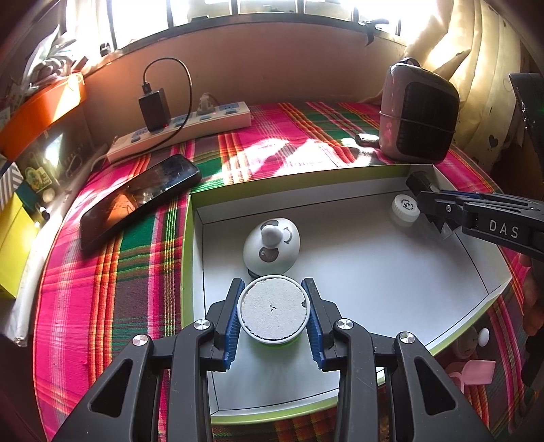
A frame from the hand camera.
How far back from the lens is the point at [210, 85]? Measure in centimetres. Round it. Leave out the unit.

36

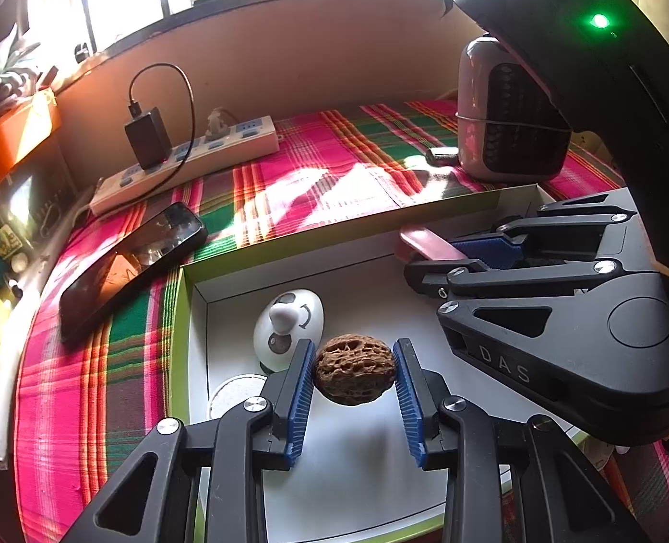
How far back from the lens is the point at [436, 163]? Measure in centimetres. Round it. Leave out the unit.

26

